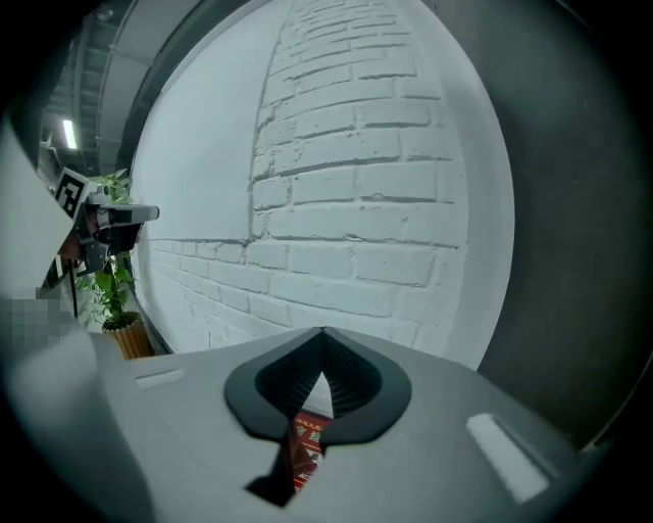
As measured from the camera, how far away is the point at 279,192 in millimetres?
281

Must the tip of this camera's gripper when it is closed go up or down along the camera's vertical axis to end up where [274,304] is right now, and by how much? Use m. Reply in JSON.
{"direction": "down", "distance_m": 0.051}

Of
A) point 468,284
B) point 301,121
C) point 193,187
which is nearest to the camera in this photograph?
point 468,284

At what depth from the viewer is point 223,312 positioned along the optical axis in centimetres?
39.8

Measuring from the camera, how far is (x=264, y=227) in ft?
1.001

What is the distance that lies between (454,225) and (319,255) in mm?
225

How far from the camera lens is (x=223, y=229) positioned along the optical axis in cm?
35.2

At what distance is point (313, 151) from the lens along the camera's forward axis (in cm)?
24.5

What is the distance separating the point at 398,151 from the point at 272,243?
28.1cm

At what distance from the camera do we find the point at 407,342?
23.1 centimetres

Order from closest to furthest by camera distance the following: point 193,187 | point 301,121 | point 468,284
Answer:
1. point 468,284
2. point 301,121
3. point 193,187

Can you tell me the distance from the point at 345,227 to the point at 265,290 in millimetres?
224

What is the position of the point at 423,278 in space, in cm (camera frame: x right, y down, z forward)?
(15.3, 3.2, 21.6)

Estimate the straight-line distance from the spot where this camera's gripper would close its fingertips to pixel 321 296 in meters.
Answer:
0.173

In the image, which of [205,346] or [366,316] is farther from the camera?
[205,346]

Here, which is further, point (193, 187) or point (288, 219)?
point (193, 187)

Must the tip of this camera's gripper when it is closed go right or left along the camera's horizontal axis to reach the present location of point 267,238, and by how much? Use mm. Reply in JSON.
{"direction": "left", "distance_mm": 114}

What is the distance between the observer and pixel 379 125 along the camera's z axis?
20.1 centimetres

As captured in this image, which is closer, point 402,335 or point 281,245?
point 402,335

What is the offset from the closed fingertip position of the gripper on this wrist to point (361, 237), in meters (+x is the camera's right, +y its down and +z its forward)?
(0.064, -0.086, 0.136)

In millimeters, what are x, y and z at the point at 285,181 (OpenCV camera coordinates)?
(-79, -148, 273)

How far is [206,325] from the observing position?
435mm

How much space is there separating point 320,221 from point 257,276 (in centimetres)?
19.4

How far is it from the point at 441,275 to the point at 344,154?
0.250 m

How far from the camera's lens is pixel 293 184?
0.268 metres

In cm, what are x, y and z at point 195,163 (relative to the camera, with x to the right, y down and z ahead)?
(-43.3, -31.2, 37.0)

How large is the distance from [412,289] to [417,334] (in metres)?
0.083
